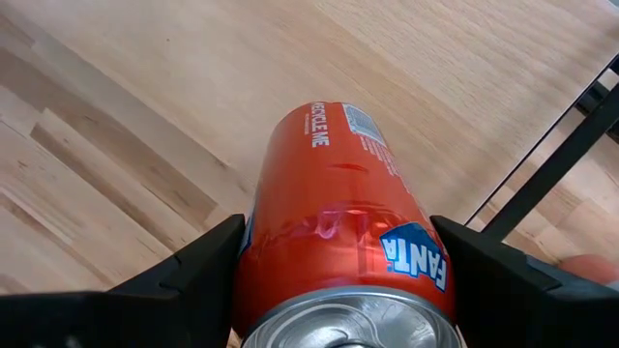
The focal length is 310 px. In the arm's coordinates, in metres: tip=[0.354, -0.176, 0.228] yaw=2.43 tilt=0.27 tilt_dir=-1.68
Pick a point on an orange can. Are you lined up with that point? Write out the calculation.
Orange can: pixel (338, 243)
Spot straight below the gripper: (346, 227)
Offset right in the image ≈ 0.001 m
Offset up in the image ≈ 0.007 m (measured parallel to the ground, though from here the point appears below the landing spot)
Image right, in the arm's axes = (cos(yaw), sin(yaw)) = (cos(2.43), sin(2.43)) = (-0.757, 0.653)
Image up, in the arm's axes = (-sin(yaw), cos(yaw)) = (-0.653, -0.757)
Move = offset right × image right + offset up × image up = 0.001 × (-0.757, 0.653) + 0.007 × (-0.653, -0.757) = (-0.005, -0.005) m
Goal = tip + move = (0.354, -0.176) + (-0.005, -0.005) = (0.349, -0.181) m
Length of the move = √((-0.005)² + (-0.005)²) = 0.007 m
Lined up (within 0.02 m)? 0.007 < 0.02, so yes
